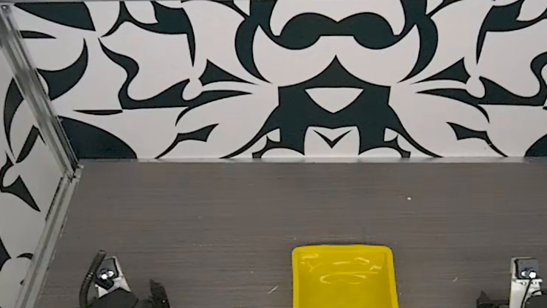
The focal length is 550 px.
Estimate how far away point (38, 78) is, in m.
1.107
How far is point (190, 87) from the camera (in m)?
1.134
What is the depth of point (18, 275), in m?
1.093
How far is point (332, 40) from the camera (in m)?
1.062
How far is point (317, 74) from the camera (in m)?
1.121
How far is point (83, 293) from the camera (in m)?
0.687
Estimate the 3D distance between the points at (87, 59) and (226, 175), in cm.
37.0
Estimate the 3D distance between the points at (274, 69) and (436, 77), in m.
0.327
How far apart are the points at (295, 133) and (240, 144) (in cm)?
13.2
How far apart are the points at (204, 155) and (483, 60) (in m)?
0.634
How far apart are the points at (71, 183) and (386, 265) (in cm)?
74.3
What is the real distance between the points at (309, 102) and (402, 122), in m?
0.211
